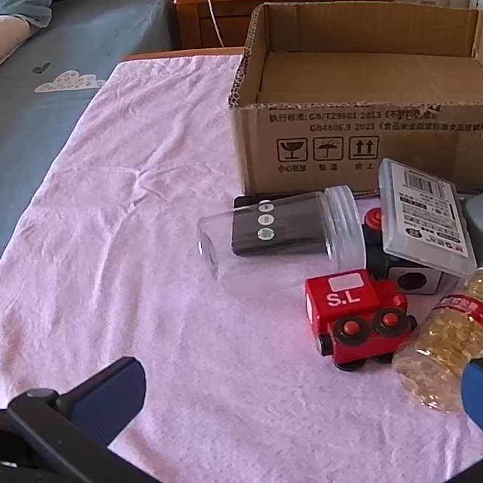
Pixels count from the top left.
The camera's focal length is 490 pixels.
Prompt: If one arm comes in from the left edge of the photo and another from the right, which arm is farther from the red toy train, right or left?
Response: Left.

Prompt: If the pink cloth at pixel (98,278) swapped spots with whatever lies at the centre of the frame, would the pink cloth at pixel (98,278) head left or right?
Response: Right.

